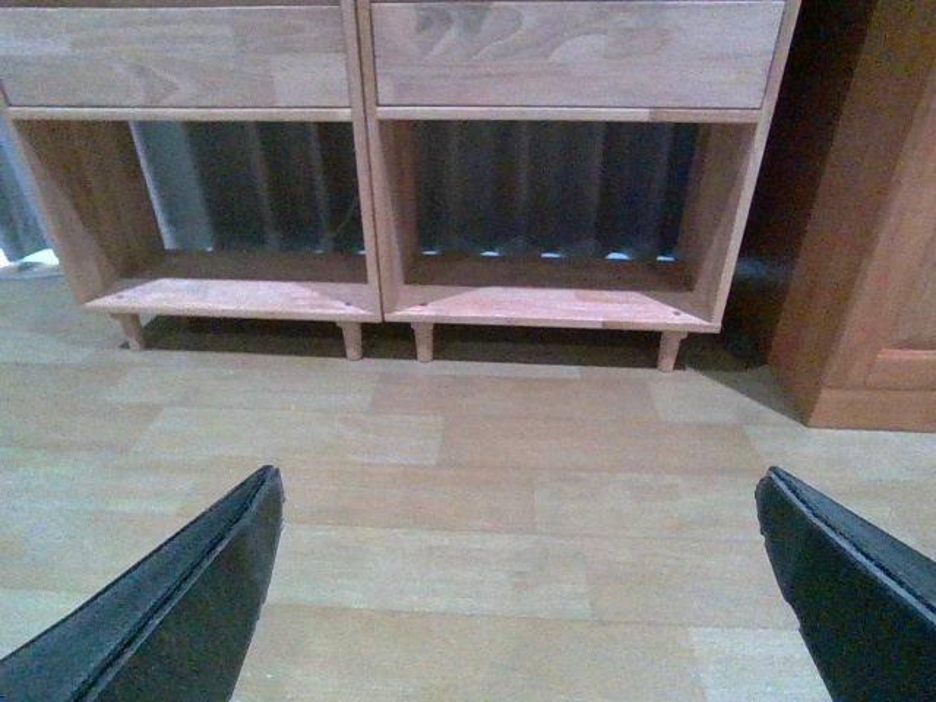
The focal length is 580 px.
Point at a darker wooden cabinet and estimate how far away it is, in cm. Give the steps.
Pixel: (863, 221)
Opposite edges: (851, 79), (851, 427)
Size in the image = 427 - 79 = 348 px
True size: about 52.2 cm
Distance = focal length * true size / size in the image = 580 * 52.2 / 348 = 87.0 cm
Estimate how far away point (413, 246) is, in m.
1.192
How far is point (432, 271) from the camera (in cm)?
121.9
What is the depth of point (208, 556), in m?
0.077
